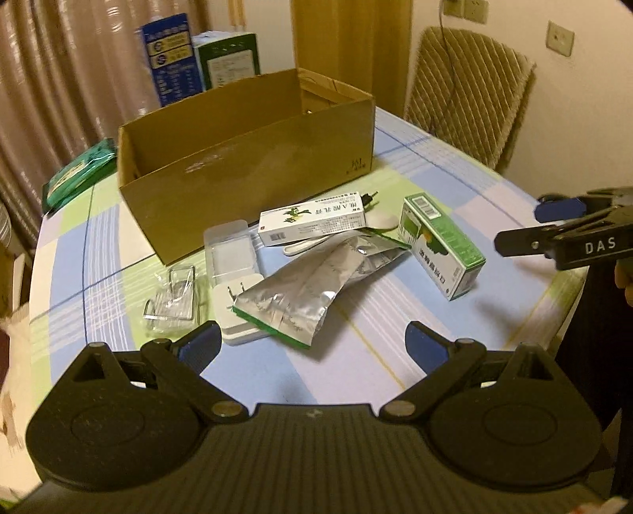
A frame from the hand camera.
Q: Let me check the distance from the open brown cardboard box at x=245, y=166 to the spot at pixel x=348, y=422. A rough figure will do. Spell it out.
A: thirty centimetres
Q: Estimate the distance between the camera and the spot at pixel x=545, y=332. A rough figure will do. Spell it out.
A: twenty-five centimetres
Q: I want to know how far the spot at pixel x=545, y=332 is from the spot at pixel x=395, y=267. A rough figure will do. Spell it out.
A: twenty centimetres
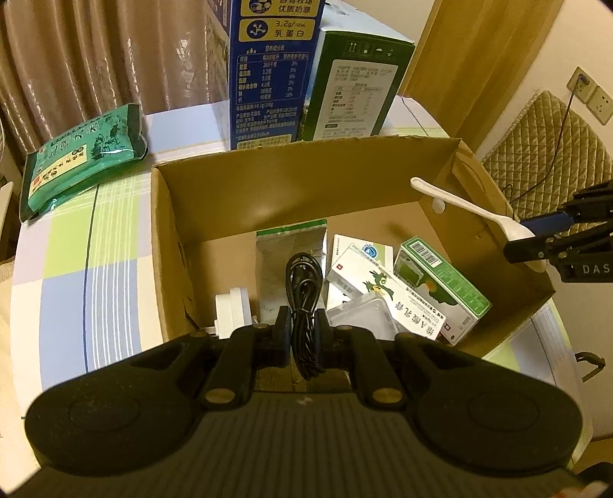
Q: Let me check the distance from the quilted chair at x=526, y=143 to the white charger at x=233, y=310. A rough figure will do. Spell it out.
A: ninety-one centimetres
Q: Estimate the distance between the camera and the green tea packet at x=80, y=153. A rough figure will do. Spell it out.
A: twenty-eight centimetres
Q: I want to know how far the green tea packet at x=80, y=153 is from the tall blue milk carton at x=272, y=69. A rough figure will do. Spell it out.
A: twenty-eight centimetres
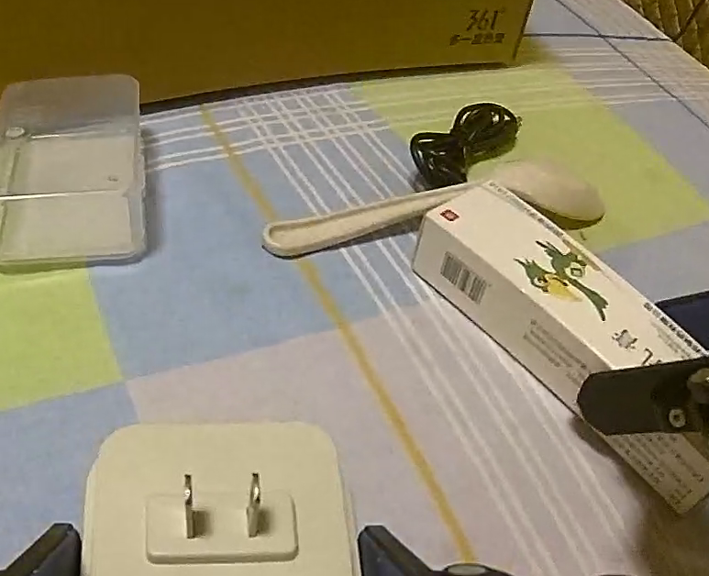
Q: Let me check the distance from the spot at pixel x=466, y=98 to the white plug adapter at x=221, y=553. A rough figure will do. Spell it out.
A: twenty-seven centimetres
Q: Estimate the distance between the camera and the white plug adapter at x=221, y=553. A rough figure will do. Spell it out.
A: twelve centimetres
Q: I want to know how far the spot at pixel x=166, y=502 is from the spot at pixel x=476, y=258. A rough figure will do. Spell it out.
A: thirteen centimetres
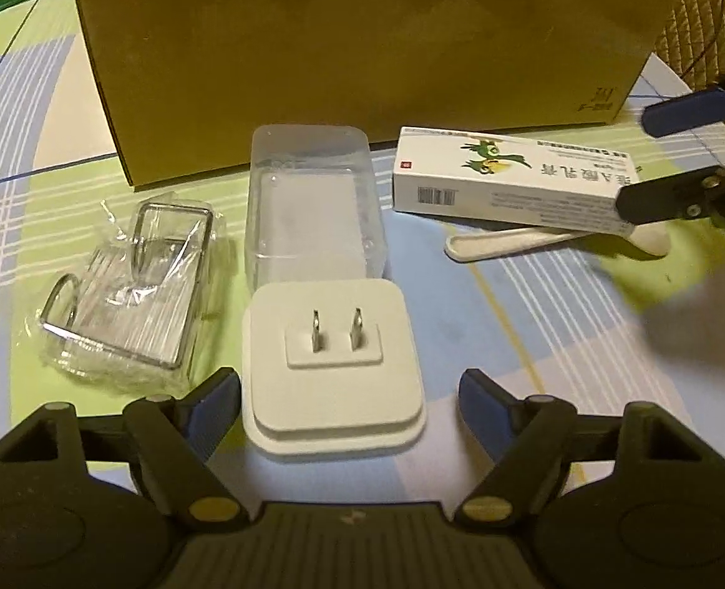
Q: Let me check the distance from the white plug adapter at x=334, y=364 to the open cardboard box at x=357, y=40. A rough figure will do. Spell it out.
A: fourteen centimetres
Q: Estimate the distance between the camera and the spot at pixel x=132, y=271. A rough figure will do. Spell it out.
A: sixteen centimetres
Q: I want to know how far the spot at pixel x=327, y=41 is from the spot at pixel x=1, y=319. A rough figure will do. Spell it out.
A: nineteen centimetres
